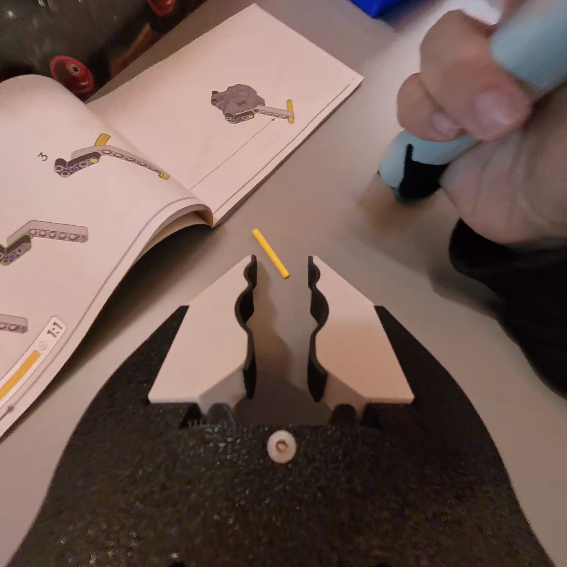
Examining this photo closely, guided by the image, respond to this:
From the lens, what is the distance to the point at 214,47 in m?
0.203

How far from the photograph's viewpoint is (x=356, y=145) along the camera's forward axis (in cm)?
20.0

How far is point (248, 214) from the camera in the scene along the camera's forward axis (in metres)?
0.170

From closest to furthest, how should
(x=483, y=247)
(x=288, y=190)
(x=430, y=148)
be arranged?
1. (x=430, y=148)
2. (x=483, y=247)
3. (x=288, y=190)

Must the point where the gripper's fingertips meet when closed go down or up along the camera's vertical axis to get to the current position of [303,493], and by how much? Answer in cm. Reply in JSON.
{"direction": "down", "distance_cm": 5.3}

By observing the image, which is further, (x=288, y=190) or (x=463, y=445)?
(x=288, y=190)

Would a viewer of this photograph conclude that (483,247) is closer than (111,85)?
Yes

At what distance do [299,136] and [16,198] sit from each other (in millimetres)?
180

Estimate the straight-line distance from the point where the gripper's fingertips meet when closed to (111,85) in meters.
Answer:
0.191

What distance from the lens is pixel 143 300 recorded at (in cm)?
14.4

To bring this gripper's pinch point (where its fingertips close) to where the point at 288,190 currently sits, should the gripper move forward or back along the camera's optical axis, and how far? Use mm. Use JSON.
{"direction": "forward", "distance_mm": 27}

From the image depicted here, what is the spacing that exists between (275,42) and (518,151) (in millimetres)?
227

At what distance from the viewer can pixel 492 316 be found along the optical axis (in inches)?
6.89

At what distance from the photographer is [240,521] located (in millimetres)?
41

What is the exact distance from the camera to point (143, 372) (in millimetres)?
69

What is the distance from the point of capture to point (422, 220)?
18.9 centimetres

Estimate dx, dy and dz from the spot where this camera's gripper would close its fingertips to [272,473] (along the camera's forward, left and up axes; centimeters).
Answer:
(-10.6, 0.2, -5.1)

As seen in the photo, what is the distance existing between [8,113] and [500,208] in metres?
0.251

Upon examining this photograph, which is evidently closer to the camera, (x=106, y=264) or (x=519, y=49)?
(x=519, y=49)

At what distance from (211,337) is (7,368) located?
125 millimetres

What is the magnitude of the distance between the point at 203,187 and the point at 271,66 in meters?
0.137

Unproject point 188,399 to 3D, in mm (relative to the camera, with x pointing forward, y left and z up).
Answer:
(63, 25, -31)

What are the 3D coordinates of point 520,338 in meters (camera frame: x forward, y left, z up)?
(0.170, -0.170, -0.039)

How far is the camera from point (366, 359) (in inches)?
2.89

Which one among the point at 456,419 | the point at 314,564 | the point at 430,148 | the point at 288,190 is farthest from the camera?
the point at 288,190

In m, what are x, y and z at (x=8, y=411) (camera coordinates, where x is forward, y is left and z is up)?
(0.117, 0.136, -0.063)

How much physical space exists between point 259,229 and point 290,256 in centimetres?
2.9
